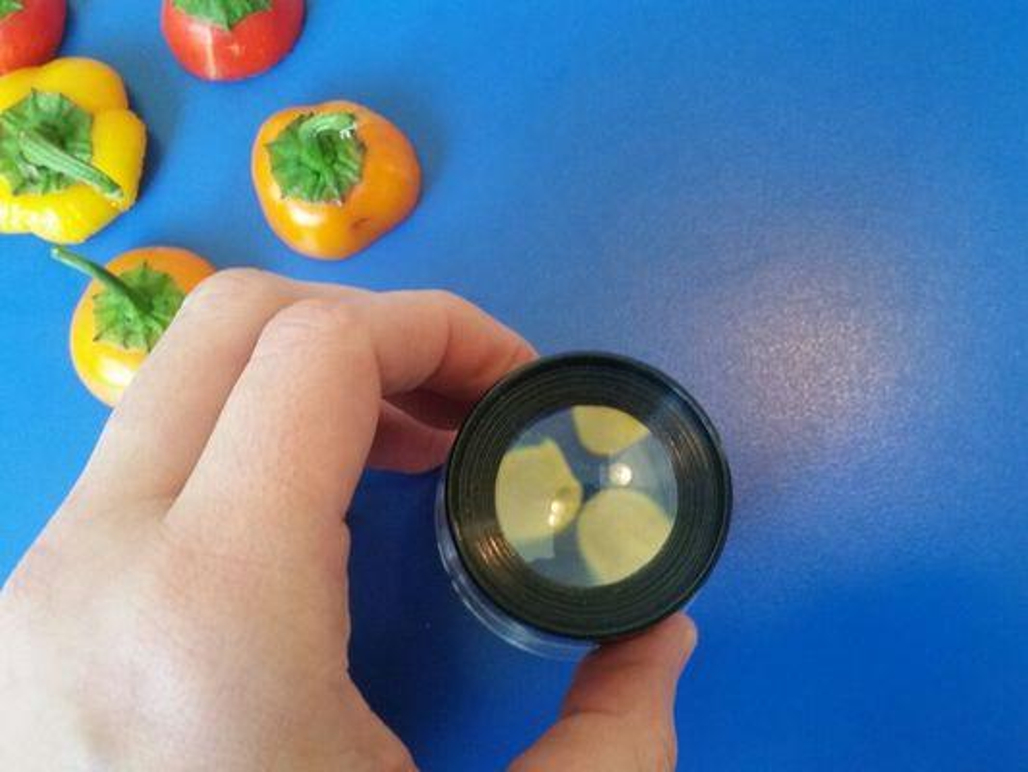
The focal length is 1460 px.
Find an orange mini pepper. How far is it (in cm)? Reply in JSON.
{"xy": [334, 178], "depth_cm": 28.6}
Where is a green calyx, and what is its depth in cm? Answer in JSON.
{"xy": [128, 302], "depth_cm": 28.3}
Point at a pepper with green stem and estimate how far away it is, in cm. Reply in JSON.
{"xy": [126, 311], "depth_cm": 28.5}
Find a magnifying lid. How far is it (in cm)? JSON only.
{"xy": [583, 504], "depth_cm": 22.2}
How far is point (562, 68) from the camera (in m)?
0.305
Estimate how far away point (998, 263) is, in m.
0.294
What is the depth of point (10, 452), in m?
0.296
